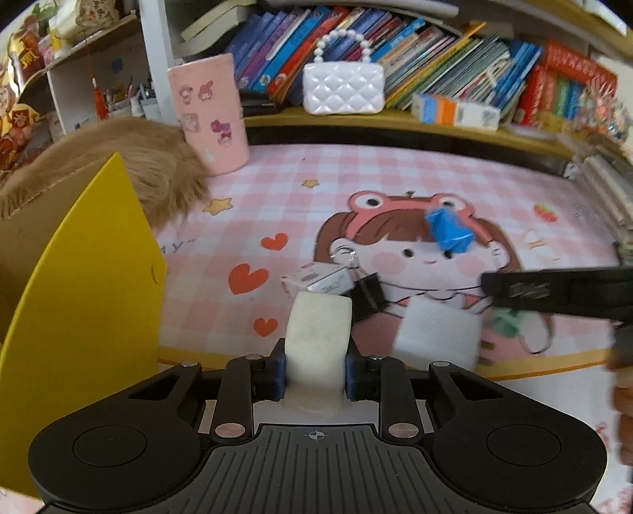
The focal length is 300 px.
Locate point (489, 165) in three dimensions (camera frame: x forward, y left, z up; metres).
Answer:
(0.383, -0.266, 0.167)

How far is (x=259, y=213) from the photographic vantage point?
0.299 m

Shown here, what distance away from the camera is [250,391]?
0.255 ft

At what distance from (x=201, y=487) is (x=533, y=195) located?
17.86 inches

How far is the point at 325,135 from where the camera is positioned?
0.447 metres

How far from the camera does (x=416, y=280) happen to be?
226 mm

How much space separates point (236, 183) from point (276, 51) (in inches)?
10.46

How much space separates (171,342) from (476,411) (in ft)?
0.648

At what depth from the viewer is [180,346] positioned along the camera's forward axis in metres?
0.190

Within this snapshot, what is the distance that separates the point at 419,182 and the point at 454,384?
0.305 meters

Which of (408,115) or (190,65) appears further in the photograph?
(408,115)

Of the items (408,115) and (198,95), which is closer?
(198,95)

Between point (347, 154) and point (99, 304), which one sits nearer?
point (99, 304)

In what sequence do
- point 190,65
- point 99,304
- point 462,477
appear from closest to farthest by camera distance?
point 462,477
point 99,304
point 190,65

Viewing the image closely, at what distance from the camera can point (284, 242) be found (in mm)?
263

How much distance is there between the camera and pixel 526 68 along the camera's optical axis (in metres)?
0.326

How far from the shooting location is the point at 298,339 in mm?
127

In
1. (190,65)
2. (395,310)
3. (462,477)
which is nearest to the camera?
(462,477)

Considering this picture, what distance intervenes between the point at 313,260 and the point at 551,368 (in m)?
0.211

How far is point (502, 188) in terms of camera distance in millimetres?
332

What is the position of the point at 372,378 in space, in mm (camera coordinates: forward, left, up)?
(99, -19, -37)

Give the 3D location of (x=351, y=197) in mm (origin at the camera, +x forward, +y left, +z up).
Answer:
(314, -36, 81)

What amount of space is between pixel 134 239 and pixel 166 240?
0.100 metres
